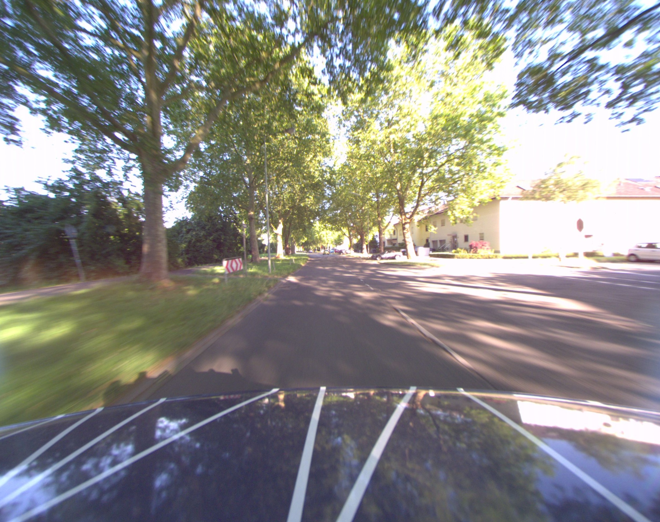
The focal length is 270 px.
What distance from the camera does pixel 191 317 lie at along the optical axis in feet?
19.9

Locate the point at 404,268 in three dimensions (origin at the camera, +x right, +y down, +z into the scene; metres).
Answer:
(5.63, 0.55, 20.27)

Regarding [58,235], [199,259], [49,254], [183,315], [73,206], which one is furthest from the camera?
[199,259]

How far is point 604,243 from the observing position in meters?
28.5

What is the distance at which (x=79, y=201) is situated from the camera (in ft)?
51.9

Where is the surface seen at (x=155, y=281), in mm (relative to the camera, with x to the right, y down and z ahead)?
(-6389, 764, 9622)

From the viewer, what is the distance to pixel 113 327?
5290mm

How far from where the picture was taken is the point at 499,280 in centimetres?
1259

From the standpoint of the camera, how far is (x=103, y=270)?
14965mm

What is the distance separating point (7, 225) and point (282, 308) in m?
16.7

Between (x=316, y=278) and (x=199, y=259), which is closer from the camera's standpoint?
(x=316, y=278)

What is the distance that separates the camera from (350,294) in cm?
988

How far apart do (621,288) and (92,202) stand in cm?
2500

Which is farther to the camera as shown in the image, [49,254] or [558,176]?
[558,176]

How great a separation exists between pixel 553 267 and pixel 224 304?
2002cm

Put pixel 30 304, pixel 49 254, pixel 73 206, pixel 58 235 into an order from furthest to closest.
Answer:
pixel 73 206 → pixel 58 235 → pixel 49 254 → pixel 30 304

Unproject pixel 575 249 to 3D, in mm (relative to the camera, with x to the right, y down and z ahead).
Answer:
(27776, -1322, 30852)

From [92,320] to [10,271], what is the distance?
1202 centimetres

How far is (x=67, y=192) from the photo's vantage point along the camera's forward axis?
15.9 m

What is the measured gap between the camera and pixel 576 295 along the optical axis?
870 centimetres

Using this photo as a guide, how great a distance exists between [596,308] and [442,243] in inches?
1518

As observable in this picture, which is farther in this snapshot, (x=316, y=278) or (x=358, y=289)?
(x=316, y=278)

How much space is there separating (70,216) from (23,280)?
412 centimetres
